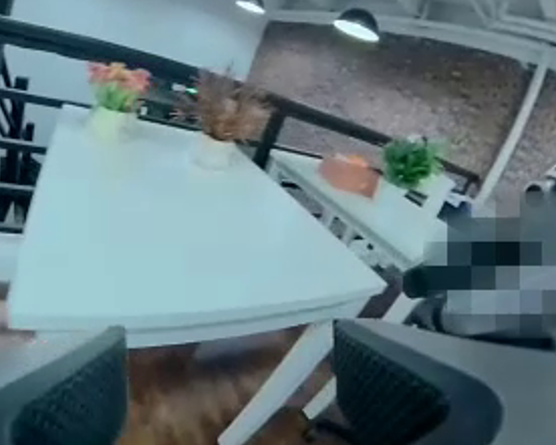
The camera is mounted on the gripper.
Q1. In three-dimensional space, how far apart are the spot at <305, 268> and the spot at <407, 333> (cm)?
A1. Taking depth into account, the spot at <305, 268> and the spot at <407, 333> are 53 cm apart.

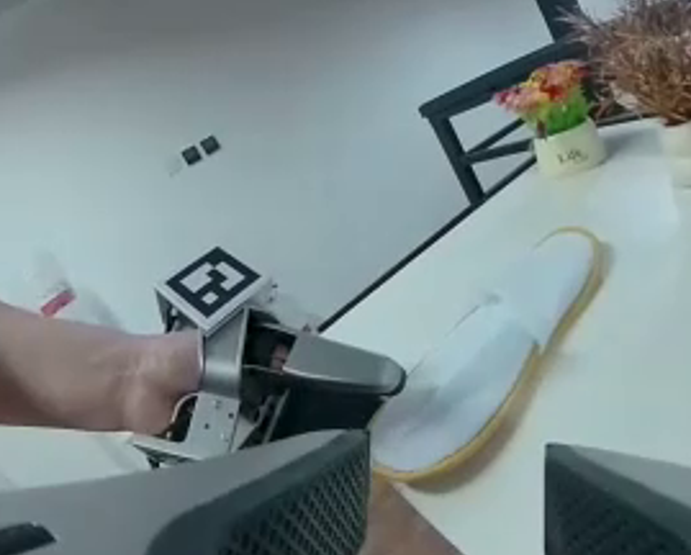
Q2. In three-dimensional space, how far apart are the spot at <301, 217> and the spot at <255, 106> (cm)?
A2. Taking depth into account, the spot at <301, 217> and the spot at <255, 106> are 78 cm apart.

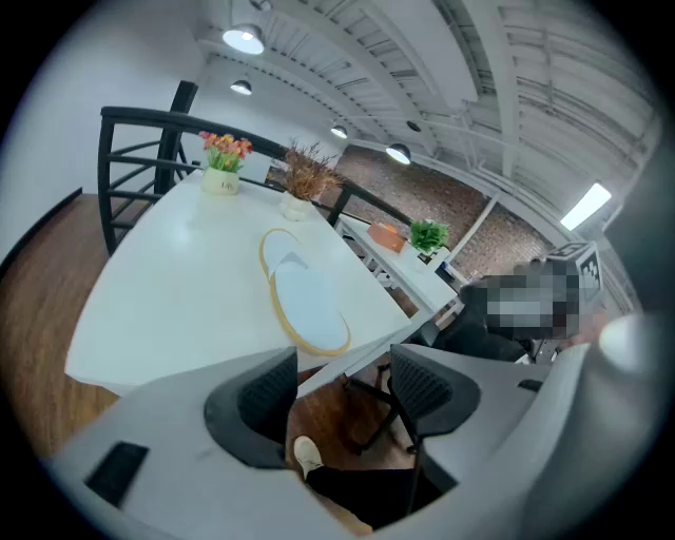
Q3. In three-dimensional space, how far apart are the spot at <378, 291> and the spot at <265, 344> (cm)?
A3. Taking depth into account, the spot at <378, 291> and the spot at <265, 344> are 36 cm apart.

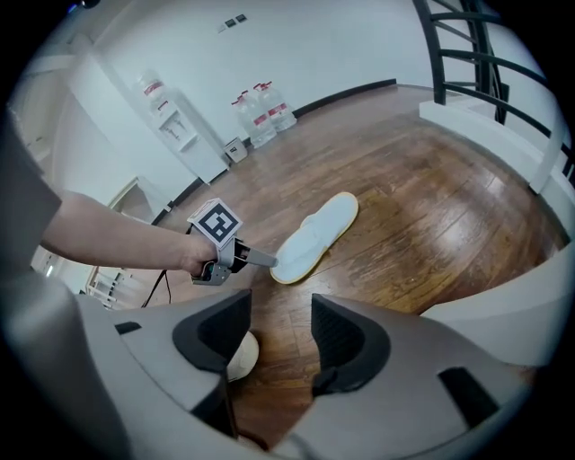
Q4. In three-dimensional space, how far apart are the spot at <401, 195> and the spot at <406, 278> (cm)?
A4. Taking depth into account, the spot at <401, 195> and the spot at <406, 278> are 24 cm apart.

